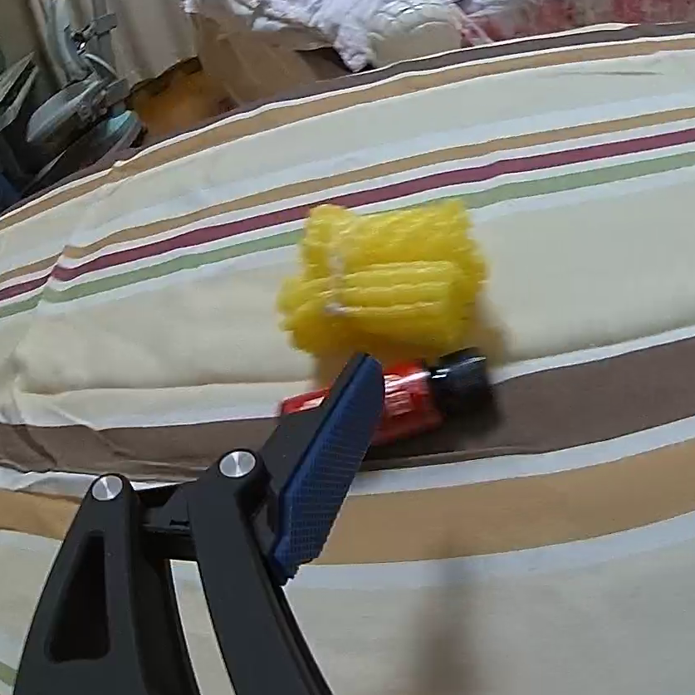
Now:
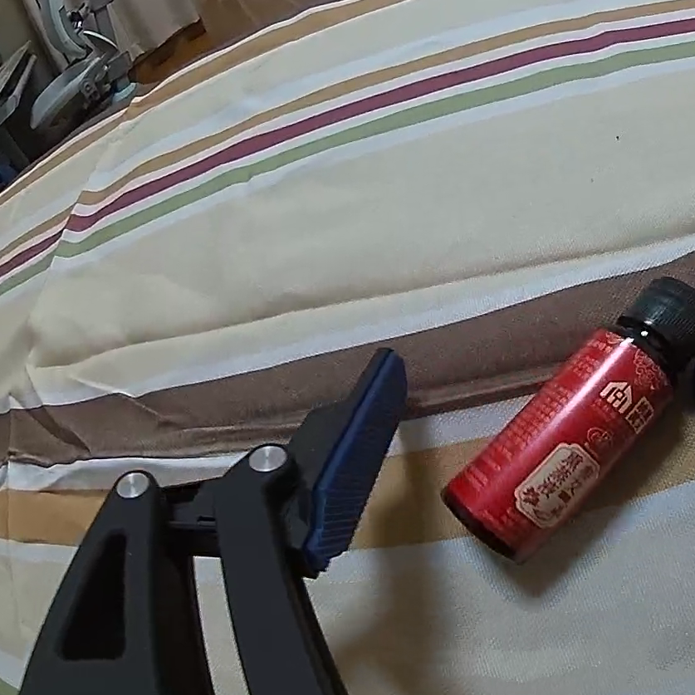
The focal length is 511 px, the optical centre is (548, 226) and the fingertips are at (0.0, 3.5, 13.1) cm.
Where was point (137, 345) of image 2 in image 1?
[101, 389]
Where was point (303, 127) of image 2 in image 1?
[245, 225]
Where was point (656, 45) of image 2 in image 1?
[540, 176]
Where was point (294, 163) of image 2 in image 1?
[233, 259]
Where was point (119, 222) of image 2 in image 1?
[94, 282]
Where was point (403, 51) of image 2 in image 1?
[330, 165]
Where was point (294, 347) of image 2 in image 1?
[218, 412]
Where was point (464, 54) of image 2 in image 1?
[379, 175]
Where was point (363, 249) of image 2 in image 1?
[273, 345]
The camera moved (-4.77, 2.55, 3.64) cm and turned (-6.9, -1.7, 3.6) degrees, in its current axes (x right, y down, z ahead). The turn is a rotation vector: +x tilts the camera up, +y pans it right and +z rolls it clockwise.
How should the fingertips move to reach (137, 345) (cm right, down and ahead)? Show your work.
Same point in image 1: (101, 389)
Lens distortion: too large to triangulate
Depth ≈ 14.1 cm
Right of the camera ≈ -15.4 cm
Down from the camera ≈ 4.5 cm
From the fingertips = (right, down, depth) - fingertips = (-15.4, 4.5, 14.1) - (0.0, 3.5, 13.1) = (-15.4, 1.0, 1.0) cm
Between the fingers? no
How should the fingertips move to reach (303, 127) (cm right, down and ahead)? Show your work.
Same point in image 1: (245, 225)
Lens distortion: too large to triangulate
Depth ≈ 20.8 cm
Right of the camera ≈ -11.1 cm
Down from the camera ≈ -4.4 cm
From the fingertips = (right, down, depth) - fingertips = (-11.1, -4.4, 20.8) - (0.0, 3.5, 13.1) = (-11.1, -7.9, 7.7) cm
Between the fingers? no
